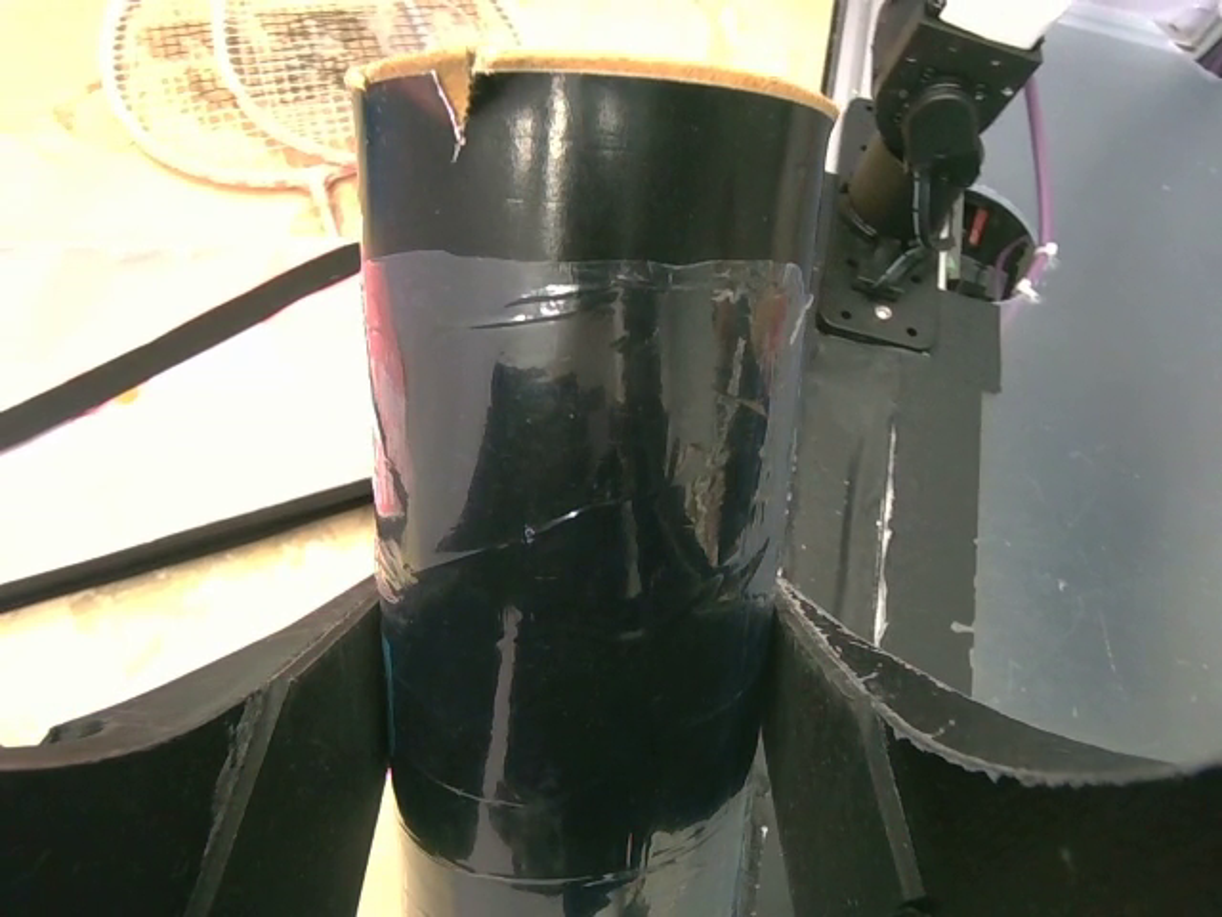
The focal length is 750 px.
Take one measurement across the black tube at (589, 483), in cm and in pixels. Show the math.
Actual size ≈ 5.7 cm
Endpoints: (375, 483), (787, 483)
Size in pixels = 787 - 375 = 412 px
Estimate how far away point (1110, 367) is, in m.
0.446
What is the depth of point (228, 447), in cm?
34.4
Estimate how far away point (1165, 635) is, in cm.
37.9
